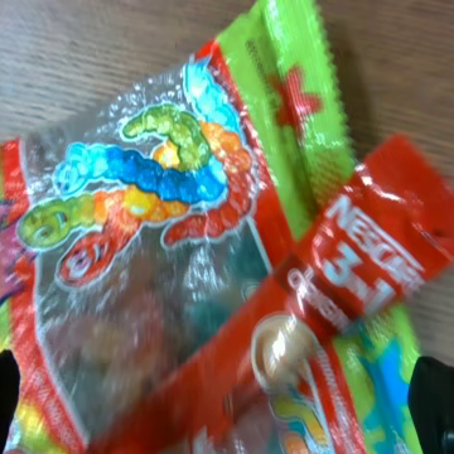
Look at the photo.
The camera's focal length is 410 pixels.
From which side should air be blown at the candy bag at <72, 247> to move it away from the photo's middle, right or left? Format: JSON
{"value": "right"}
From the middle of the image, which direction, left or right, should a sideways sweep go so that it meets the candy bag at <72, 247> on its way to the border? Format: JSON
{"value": "left"}
